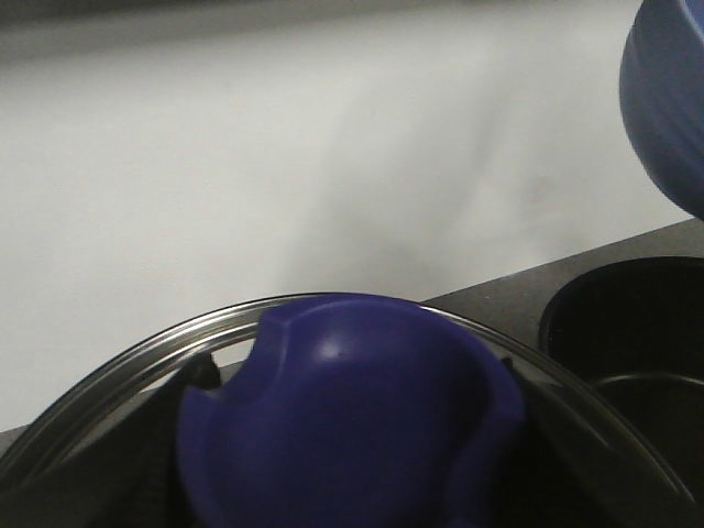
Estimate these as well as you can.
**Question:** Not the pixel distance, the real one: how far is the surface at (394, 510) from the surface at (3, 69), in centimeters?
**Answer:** It's about 32.9 centimeters.

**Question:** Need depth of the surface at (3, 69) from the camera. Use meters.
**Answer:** Approximately 0.310 meters.

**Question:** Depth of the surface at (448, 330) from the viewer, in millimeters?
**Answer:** I'd estimate 114 millimeters.

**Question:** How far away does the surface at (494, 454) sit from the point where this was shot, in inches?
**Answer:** Depth: 3.7 inches.

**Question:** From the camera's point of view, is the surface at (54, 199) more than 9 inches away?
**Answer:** Yes.

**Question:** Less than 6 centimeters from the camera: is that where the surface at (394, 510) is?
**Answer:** No.

